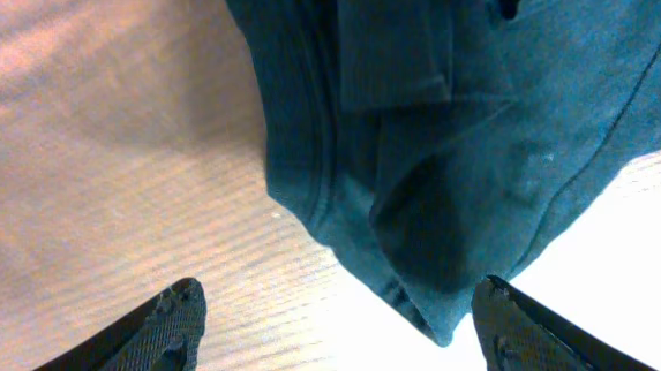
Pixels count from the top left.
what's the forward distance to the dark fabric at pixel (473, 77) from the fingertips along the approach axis Something like 1.9 inches.
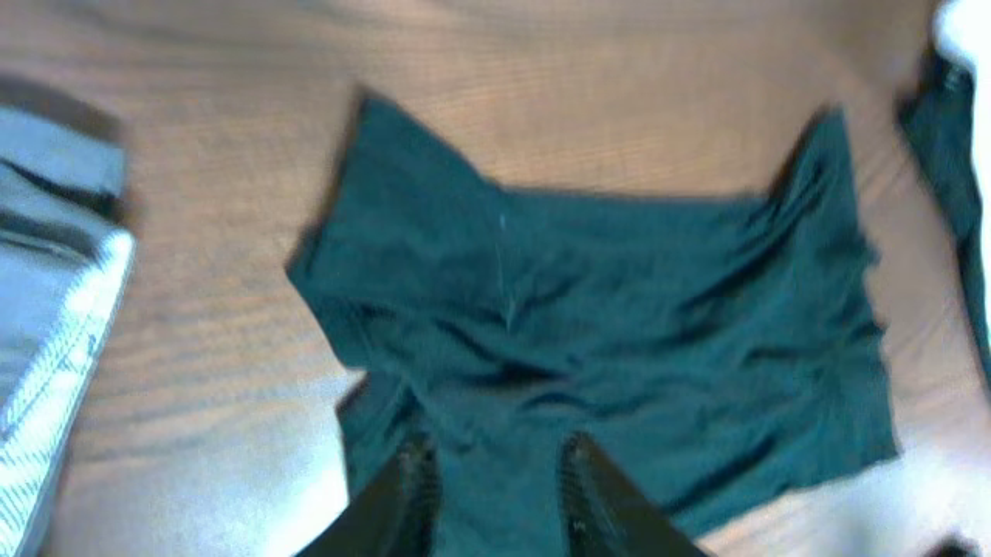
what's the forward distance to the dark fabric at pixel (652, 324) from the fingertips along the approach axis Something like 10.7 inches.
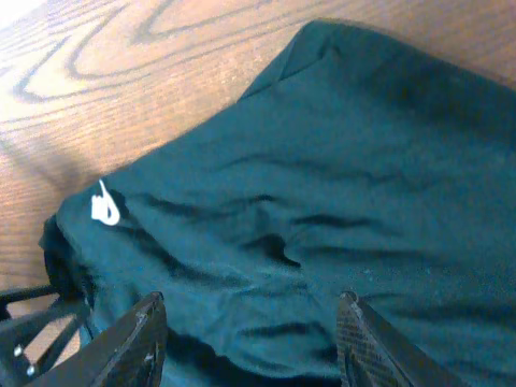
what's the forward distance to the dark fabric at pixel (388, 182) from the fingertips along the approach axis Something like 6.1 inches.
